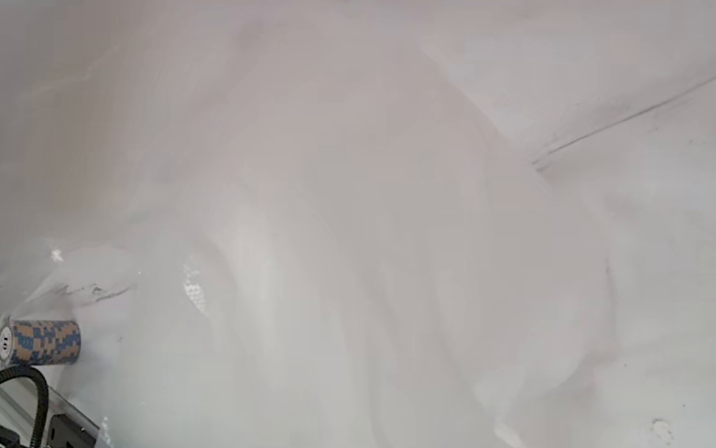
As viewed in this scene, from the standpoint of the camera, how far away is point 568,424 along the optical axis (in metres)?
0.290

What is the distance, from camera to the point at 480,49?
13.58 inches

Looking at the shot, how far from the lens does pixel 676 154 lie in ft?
0.908

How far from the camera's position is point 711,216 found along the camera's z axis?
0.869ft

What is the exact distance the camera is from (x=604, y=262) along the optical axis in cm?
29.0

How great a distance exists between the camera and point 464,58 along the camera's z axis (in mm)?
350

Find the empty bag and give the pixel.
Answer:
[257, 197]

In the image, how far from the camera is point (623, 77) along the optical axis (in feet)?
0.969

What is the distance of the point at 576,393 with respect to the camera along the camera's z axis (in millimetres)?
290
